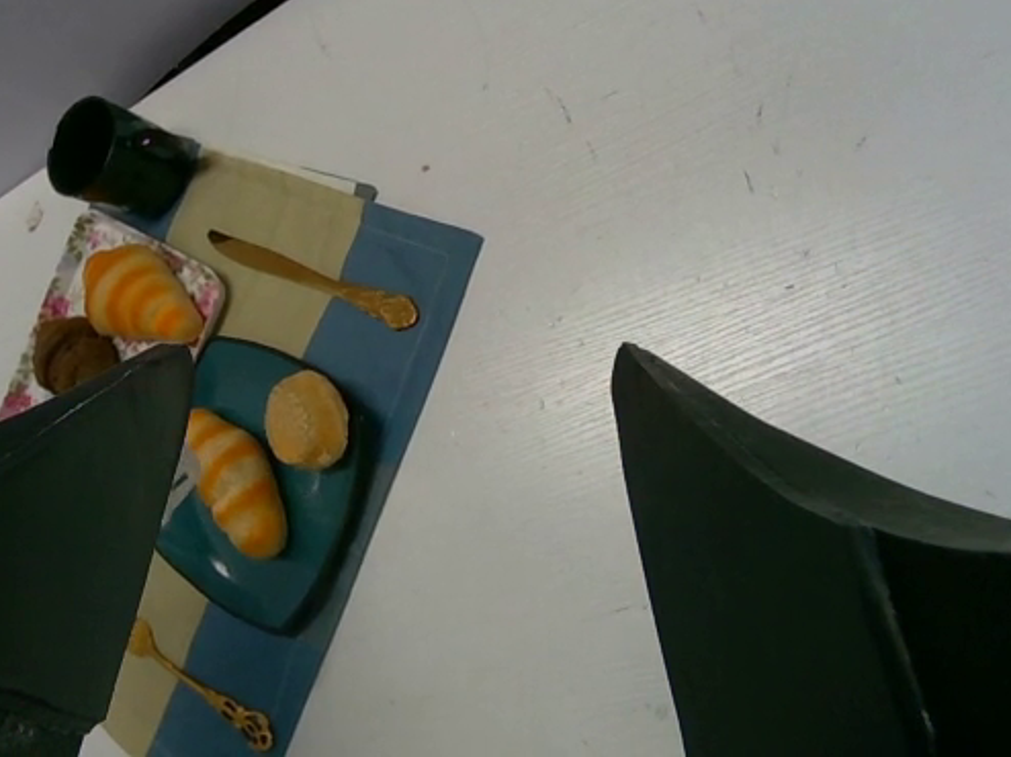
If image x increased to the left instead, would the x of the gold knife seen at (396, 307) minus the x of the dark mug seen at (113, 158) be positive or negative?
Answer: negative
If the robot pushed the dark mug seen at (113, 158) sideways toward the gold knife seen at (396, 307), would it push to the left or right, as seen by the camera?
Answer: right
In a top-bottom mirrored copy of this photo, which side shows the teal plate seen at (277, 592), right or left?
Answer: left
After a pan to centre the orange croissant seen at (136, 297) that goes twice as far as needed, on which side of centre does the orange croissant seen at (136, 297) end up, left or right?
Answer: right
